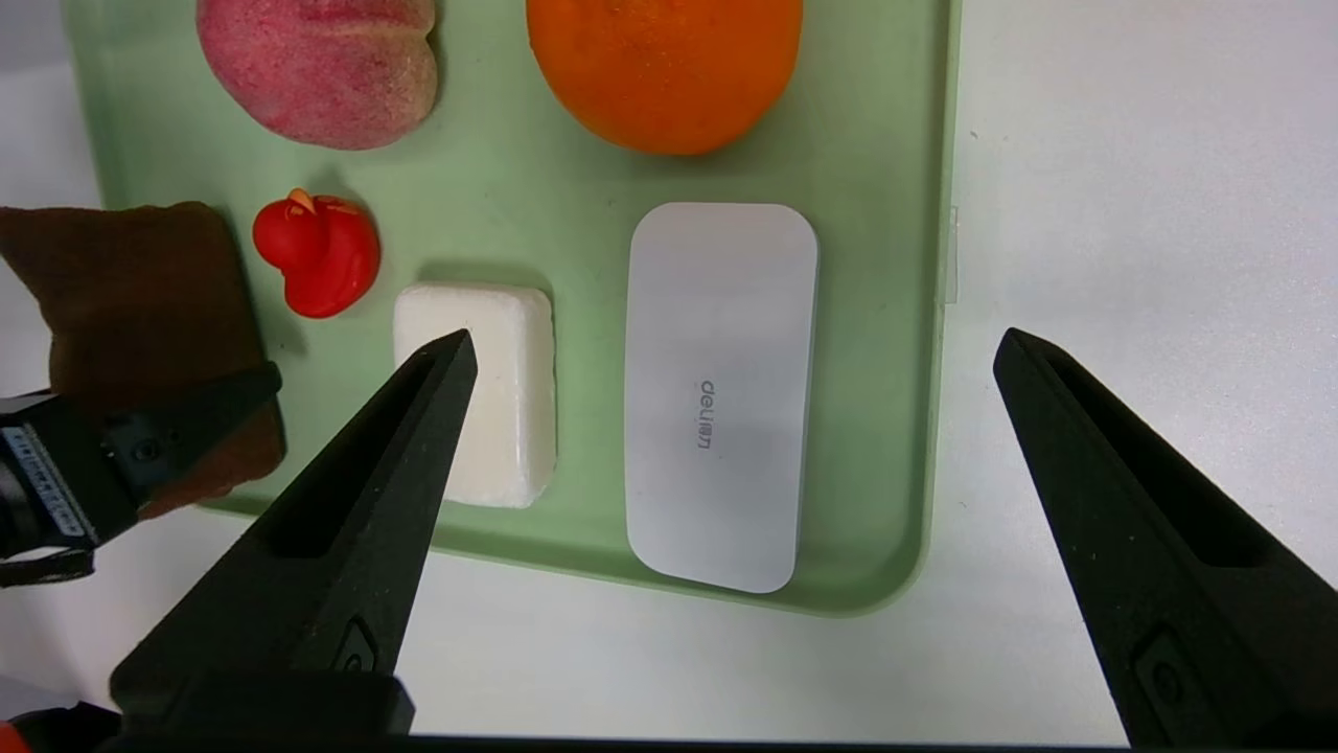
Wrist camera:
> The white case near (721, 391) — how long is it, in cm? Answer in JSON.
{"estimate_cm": 12.9}
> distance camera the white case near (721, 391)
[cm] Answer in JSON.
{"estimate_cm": 22.0}
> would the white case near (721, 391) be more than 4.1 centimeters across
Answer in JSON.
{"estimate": true}
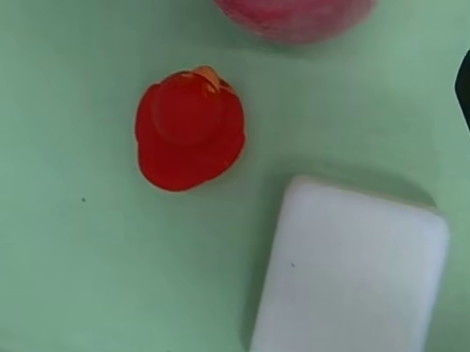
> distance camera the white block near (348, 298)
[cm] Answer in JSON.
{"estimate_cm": 23.1}
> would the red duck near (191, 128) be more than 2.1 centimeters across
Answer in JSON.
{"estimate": true}
